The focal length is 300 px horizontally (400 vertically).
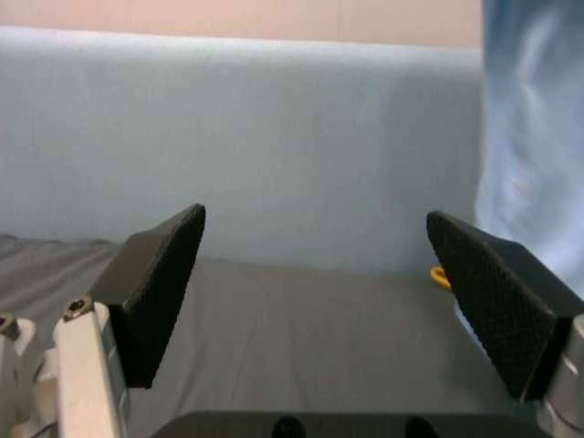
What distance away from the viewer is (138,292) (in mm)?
85

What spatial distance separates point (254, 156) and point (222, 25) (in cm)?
26.2

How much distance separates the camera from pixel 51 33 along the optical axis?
2.054 ft

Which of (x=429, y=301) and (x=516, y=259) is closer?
(x=516, y=259)

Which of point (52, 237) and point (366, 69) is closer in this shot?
point (366, 69)

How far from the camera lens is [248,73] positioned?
60.8cm

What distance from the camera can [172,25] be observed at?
710 millimetres

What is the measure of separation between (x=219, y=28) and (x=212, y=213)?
33.3cm

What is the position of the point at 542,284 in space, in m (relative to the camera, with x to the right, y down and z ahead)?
(0.071, 0.013, 0.082)

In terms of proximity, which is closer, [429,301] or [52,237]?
[429,301]

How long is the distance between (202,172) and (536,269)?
653 mm

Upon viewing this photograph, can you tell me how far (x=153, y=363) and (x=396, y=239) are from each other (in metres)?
0.657

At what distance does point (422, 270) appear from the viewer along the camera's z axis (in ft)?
2.293

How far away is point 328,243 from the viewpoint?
0.698 m

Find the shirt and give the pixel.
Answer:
(531,146)

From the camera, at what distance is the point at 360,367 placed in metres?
0.407

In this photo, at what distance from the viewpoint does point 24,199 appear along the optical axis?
72.5 centimetres

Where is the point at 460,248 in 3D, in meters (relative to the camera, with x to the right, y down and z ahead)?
(0.061, 0.008, 0.106)
